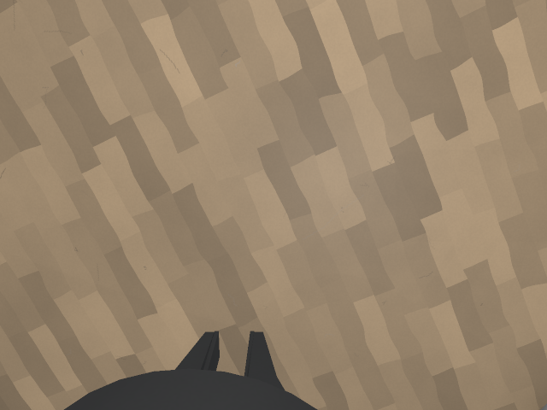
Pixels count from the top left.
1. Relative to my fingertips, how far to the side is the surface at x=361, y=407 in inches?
2.3 right
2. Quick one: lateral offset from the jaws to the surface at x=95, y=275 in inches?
2.7 left
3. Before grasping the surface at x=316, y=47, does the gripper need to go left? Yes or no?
No.
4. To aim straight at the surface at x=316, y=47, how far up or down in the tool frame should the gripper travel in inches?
4.4 up
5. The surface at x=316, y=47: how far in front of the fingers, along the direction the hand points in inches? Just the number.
1.4
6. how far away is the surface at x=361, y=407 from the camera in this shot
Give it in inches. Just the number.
8.2
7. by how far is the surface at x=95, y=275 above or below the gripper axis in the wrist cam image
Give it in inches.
0.5 up
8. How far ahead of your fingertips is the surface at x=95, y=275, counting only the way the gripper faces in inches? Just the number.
1.6
